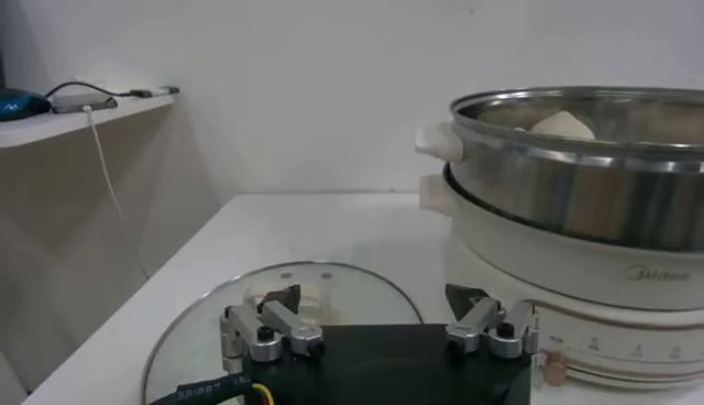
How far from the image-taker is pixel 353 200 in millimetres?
703

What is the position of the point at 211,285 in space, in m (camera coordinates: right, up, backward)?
(-0.191, -0.106, -0.480)

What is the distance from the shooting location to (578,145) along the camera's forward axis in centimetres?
24.1

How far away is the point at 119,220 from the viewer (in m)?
0.825

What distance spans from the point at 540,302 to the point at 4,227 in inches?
45.18

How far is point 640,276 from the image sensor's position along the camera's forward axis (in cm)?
25.8

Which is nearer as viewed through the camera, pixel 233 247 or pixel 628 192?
pixel 628 192

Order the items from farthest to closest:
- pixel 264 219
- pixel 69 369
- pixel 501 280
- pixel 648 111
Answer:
pixel 264 219 → pixel 648 111 → pixel 69 369 → pixel 501 280

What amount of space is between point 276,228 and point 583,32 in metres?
0.600

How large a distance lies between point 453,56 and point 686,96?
1.082ft

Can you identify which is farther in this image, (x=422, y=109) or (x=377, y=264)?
(x=422, y=109)

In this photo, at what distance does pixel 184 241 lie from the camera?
834mm

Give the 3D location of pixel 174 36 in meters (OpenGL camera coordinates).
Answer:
(-0.333, 0.310, -0.658)

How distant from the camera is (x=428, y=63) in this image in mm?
631

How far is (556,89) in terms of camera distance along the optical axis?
459 millimetres

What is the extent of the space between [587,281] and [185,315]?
16.35 inches

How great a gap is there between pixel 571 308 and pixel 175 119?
0.734 m

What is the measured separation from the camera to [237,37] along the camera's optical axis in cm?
64.9

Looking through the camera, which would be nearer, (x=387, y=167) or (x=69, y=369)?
(x=69, y=369)

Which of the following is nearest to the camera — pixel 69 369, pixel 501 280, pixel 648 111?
pixel 501 280

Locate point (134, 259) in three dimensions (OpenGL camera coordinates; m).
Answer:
(-0.533, -0.128, -0.866)

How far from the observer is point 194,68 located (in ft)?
2.224

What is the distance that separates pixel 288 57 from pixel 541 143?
0.522 m
